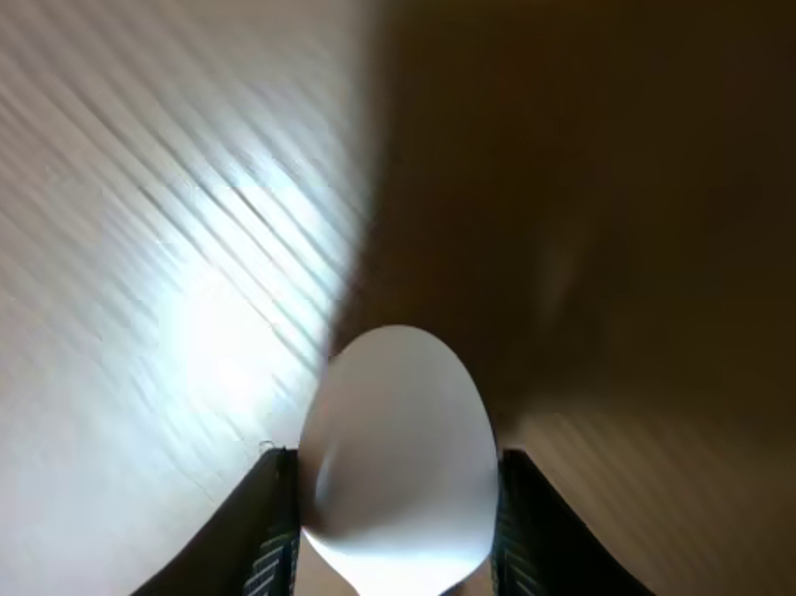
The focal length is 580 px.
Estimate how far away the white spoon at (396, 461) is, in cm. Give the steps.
Physical size: about 3.0 cm
Edges: (300, 461), (496, 461)
Size in the image = 496 - 300 = 196 px
Distance from the camera = focal length * physical size / size in the image = 580 * 3.0 / 196 = 8.9 cm
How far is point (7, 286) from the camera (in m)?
0.11
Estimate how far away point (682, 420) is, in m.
0.11
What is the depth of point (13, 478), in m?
0.13
